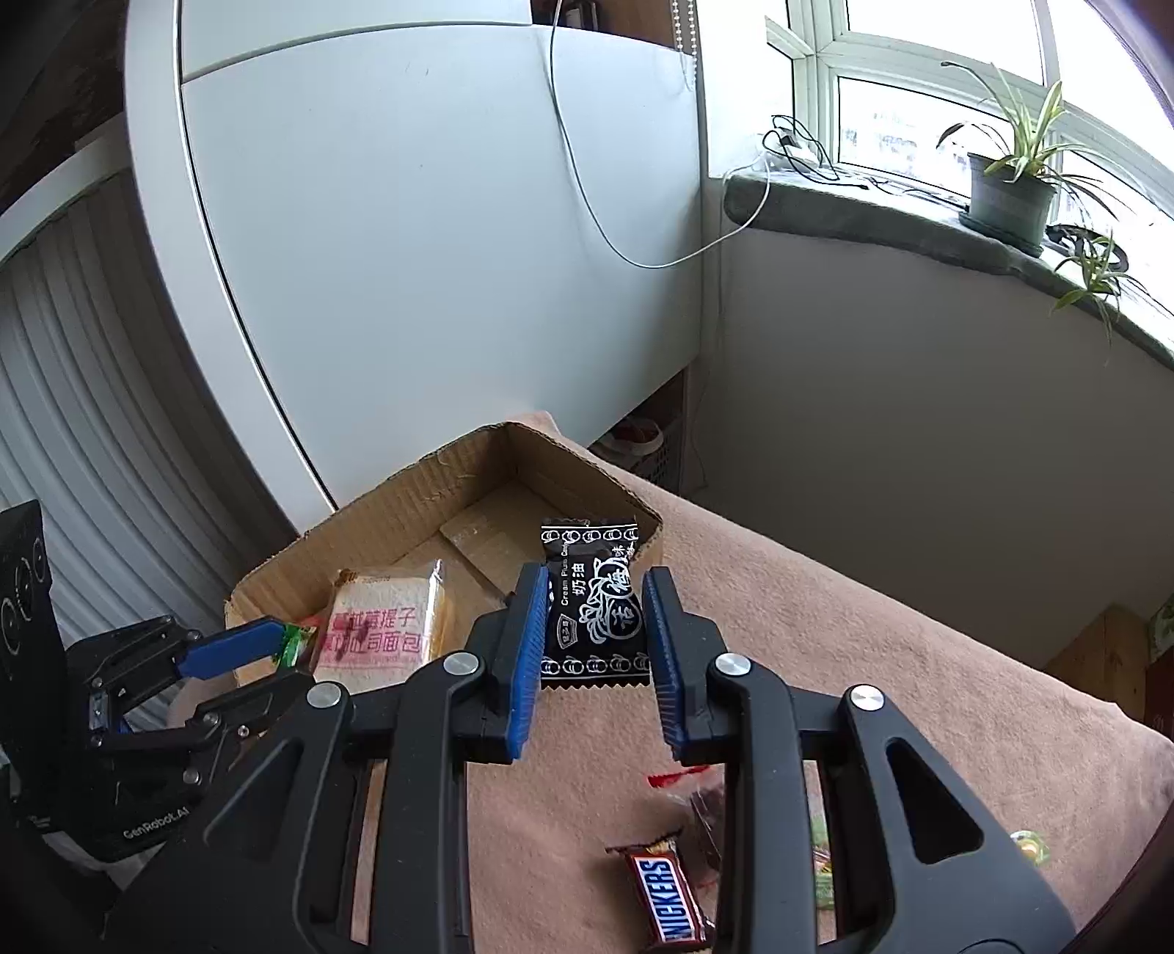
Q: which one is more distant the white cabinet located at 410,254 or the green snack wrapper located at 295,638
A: white cabinet
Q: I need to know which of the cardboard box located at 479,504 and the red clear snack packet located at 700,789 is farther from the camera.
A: cardboard box
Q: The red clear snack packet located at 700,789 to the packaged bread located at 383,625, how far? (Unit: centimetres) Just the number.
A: 19.7
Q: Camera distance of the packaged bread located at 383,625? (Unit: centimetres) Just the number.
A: 22.9
